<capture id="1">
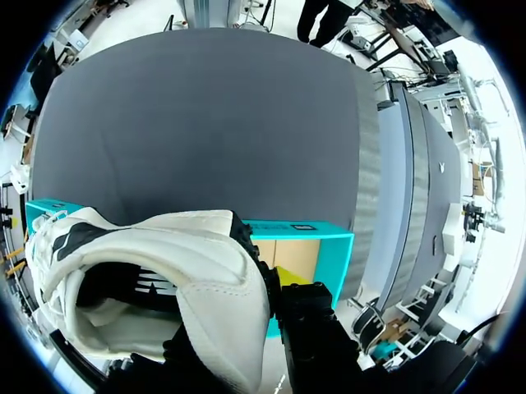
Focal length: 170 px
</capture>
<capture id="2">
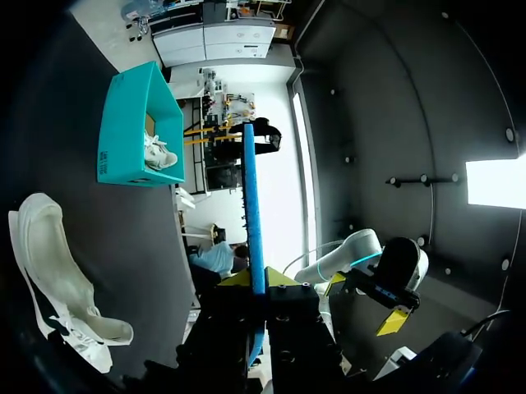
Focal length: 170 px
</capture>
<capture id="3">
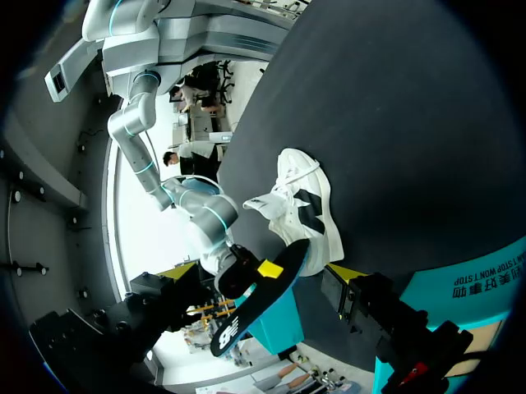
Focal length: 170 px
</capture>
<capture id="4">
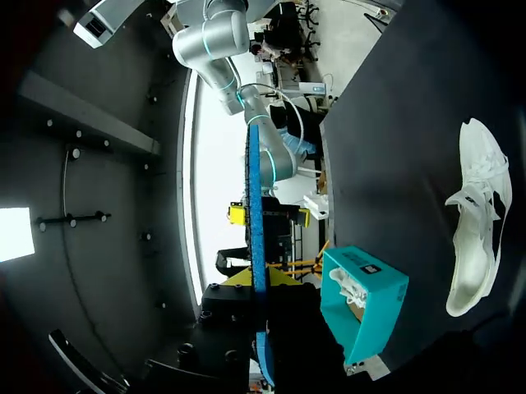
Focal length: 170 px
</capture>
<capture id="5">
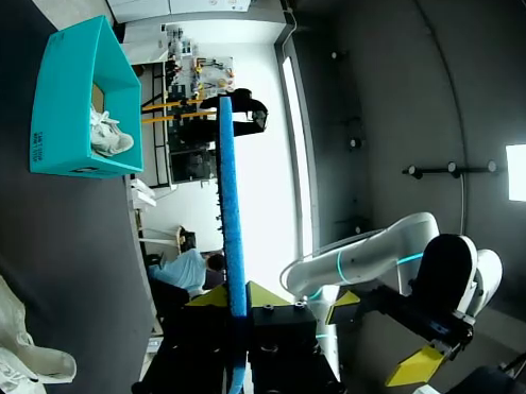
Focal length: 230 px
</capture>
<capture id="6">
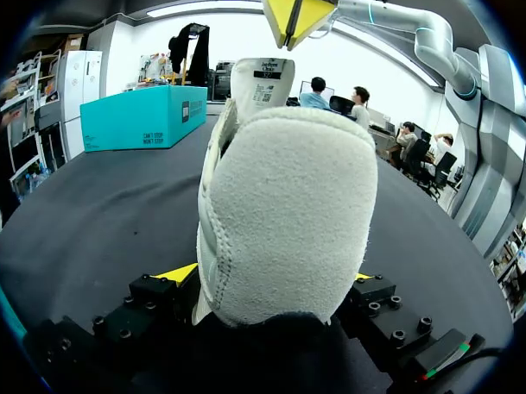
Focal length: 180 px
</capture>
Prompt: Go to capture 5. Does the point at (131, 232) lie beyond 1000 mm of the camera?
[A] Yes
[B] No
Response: B

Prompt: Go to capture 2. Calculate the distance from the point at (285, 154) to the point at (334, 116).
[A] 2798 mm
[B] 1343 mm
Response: B

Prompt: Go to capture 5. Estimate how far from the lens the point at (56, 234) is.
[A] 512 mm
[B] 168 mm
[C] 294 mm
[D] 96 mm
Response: C

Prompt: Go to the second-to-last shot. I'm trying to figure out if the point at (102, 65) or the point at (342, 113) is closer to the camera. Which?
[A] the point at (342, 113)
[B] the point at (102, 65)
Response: B

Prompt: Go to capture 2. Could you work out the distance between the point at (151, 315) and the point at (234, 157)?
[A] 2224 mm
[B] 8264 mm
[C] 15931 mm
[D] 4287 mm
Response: A

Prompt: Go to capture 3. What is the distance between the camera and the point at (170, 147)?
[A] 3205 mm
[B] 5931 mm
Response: A

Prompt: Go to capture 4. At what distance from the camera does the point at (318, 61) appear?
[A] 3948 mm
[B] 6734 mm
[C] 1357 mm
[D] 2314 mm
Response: D

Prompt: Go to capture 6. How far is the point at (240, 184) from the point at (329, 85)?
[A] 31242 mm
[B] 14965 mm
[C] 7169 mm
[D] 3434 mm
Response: D

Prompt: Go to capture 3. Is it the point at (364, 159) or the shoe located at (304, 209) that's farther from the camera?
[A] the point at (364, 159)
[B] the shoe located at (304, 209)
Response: B

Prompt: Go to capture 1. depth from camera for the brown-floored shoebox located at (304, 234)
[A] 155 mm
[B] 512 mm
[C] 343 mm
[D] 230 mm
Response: C

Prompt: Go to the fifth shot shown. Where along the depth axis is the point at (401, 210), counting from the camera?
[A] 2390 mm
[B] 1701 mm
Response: A

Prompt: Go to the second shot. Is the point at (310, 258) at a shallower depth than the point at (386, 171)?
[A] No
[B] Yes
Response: A

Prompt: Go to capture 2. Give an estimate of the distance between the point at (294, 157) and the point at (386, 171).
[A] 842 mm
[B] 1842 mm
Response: B

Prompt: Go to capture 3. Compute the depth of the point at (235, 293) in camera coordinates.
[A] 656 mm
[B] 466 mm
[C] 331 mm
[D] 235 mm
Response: C

